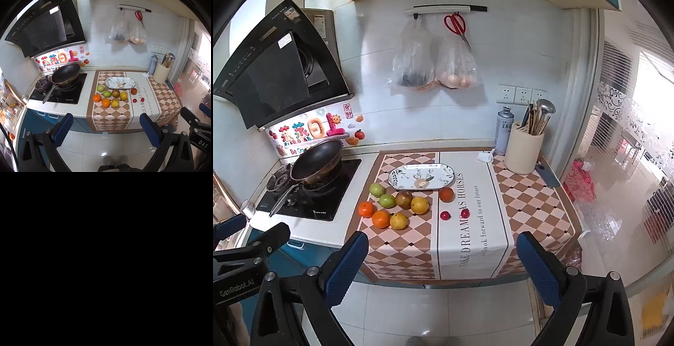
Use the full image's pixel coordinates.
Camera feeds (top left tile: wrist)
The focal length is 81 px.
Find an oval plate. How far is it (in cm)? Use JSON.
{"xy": [120, 82], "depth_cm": 73.7}
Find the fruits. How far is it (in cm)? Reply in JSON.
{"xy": [107, 94], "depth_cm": 61.2}
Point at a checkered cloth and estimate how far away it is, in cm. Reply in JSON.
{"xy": [112, 116], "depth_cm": 52.5}
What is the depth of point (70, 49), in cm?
71.3
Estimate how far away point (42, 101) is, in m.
0.62
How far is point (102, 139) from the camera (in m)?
1.05
